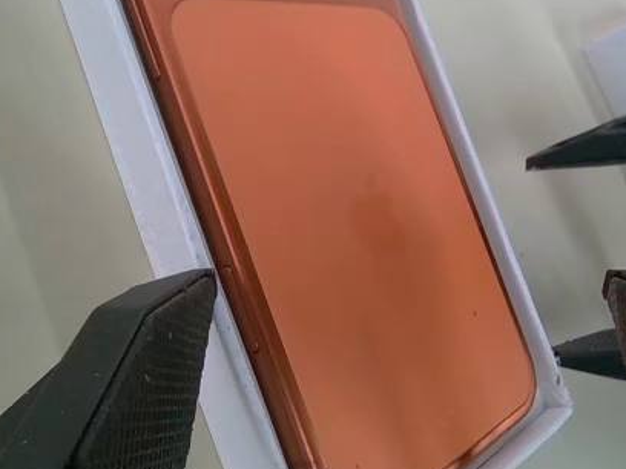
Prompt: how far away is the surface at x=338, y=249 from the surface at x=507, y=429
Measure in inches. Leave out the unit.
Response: 2.4

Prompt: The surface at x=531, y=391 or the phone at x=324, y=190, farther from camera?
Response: surface at x=531, y=391

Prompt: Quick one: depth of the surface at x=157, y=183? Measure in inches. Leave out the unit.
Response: 4.1

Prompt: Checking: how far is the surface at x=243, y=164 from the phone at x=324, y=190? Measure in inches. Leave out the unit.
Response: 0.7

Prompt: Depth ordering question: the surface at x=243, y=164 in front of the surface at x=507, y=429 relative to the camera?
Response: yep

